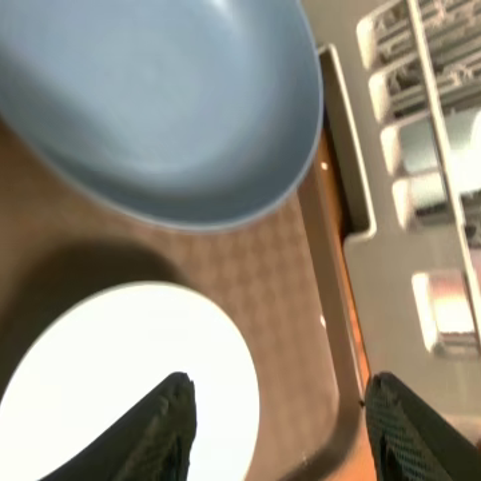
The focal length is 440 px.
Q: I want to point straight at the dishwasher rack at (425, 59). In my camera view, up or down?
A: Up
Q: In the photo, does the dishwasher rack appear to the left of the hand? Write 1 for yes and 0 for no.
A: 0
Q: Question for the scene: gripper goes 55 cm ahead in its facing direction — is the dishwasher rack still beyond it? Write 1 for yes and 0 for no.
A: 0
